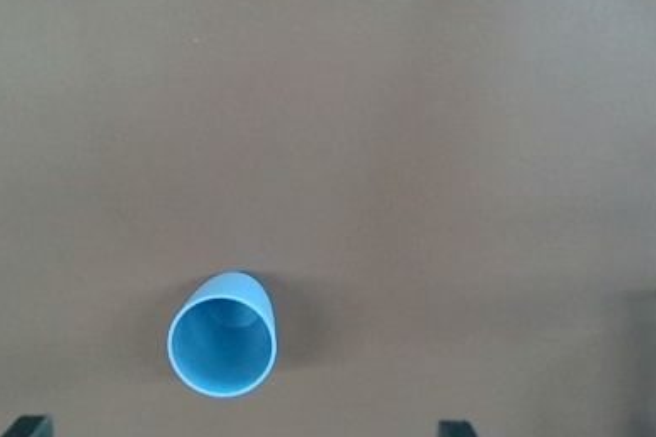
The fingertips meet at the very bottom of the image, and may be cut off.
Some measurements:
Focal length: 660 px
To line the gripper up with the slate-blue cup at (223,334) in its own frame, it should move 46 mm left and 101 mm down.
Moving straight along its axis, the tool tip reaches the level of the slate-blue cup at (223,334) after 381 mm.
